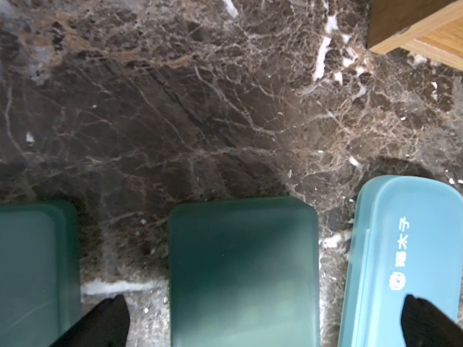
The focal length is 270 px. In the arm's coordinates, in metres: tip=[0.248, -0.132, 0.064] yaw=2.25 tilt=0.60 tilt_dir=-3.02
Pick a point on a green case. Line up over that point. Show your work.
Green case: at (242, 249)
Where the gripper would land: (251, 282)
Error right in the picture ≈ -0.004 m
Error up in the picture ≈ 0.015 m
Picture right, in the arm's axes = (cos(yaw), sin(yaw)) = (cos(2.25), sin(2.25)) = (-0.628, 0.778)
Picture up, in the arm's axes = (-sin(yaw), cos(yaw)) = (-0.778, -0.628)
Move = error right * picture right + error up * picture up = -0.004 * (-0.628, 0.778) + 0.015 * (-0.778, -0.628) = (-0.009, -0.013) m
Goal = tip + move = (0.248, -0.132) + (-0.009, -0.013) = (0.239, -0.145) m
Length of the move = sqrt((-0.009)^2 + (-0.013)^2) = 0.016 m
Already lined up (within 0.02 m)? 0.016 < 0.02, so yes
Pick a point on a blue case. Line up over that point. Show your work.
Blue case: at (411, 211)
Where the gripper would land: (251, 282)
Error right in the picture ≈ 0.097 m
Error up in the picture ≈ 0.023 m
Picture right, in the arm's axes = (cos(yaw), sin(yaw)) = (cos(2.25), sin(2.25)) = (-0.628, 0.778)
Picture up, in the arm's axes = (-sin(yaw), cos(yaw)) = (-0.778, -0.628)
Move = error right * picture right + error up * picture up = 0.097 * (-0.628, 0.778) + 0.023 * (-0.778, -0.628) = (-0.079, 0.061) m
Goal = tip + move = (0.248, -0.132) + (-0.079, 0.061) = (0.169, -0.071) m
Length of the move = sqrt((-0.079)^2 + 0.061^2) = 0.100 m
Already lined up (within 0.02 m)? 0.100 >= 0.02, so no
